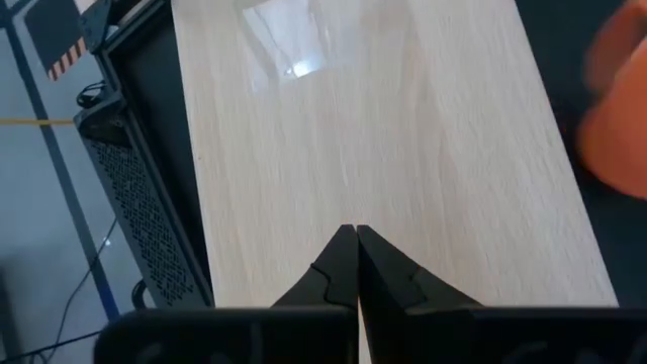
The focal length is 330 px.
- Is the orange mug @ column 612, row 131 positioned to the left or right of the gripper in this frame?
- Right.
- Up or down relative to the camera picture to get the arm pointing at the orange mug @ column 612, row 131?
- Up.
- How much more forward travel do the fingers need to be level with the orange mug @ column 612, row 131, in cm? A rough figure will do. Don't use digits.
- Thirteen centimetres.
